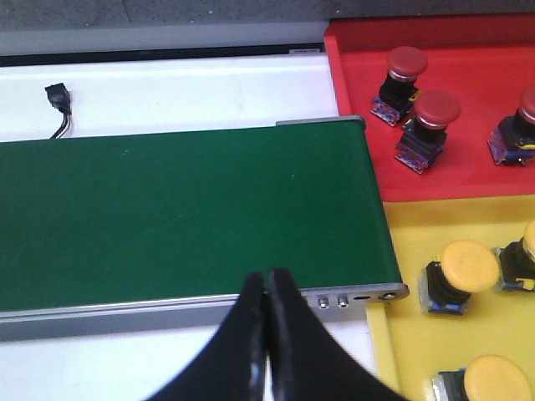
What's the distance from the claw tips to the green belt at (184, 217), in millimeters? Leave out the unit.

208

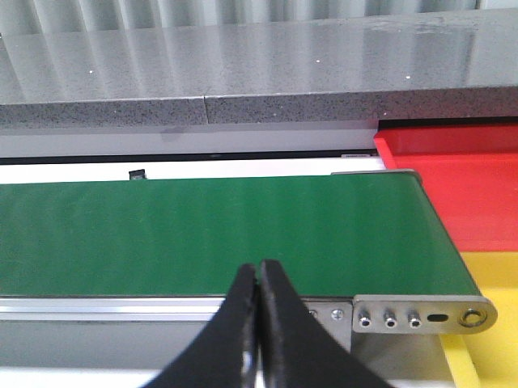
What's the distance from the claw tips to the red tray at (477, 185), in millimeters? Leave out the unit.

422

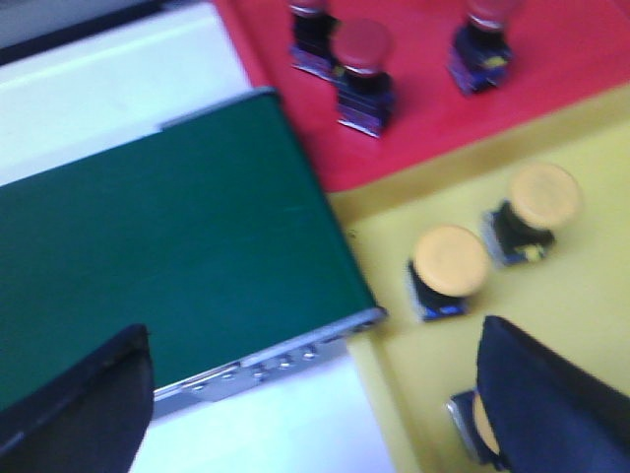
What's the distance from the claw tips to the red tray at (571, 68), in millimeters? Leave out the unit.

362

